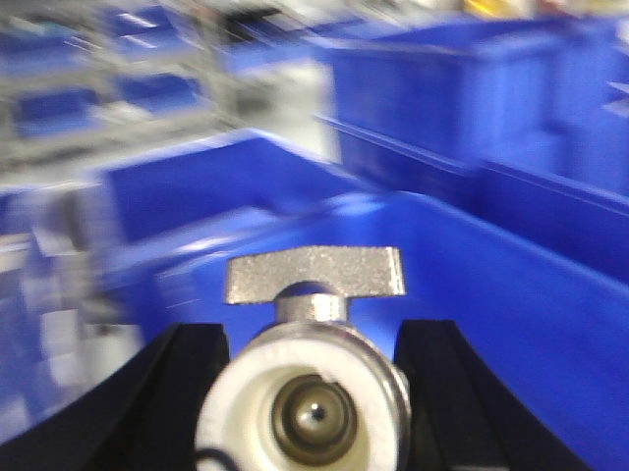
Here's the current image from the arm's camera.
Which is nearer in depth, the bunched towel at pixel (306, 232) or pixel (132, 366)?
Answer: bunched towel not found
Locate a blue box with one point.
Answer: (511, 294)
